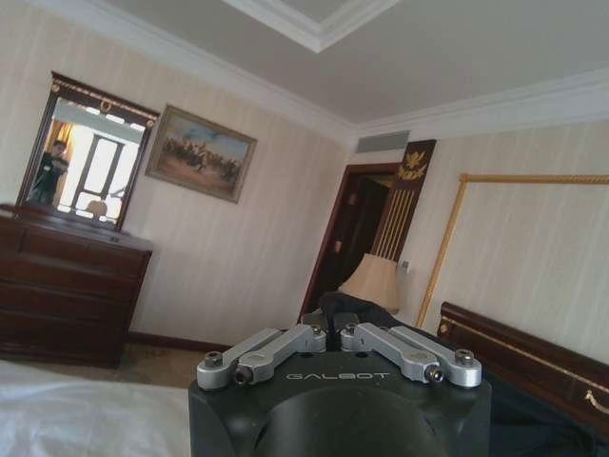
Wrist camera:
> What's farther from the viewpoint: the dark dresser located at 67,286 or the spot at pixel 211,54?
the spot at pixel 211,54
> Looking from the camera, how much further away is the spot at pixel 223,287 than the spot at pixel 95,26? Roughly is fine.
0.7 meters
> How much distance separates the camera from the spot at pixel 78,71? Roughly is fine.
2.7 meters
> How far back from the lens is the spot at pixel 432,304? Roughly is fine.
2.3 meters
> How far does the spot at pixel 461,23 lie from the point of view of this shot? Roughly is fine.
1.8 meters
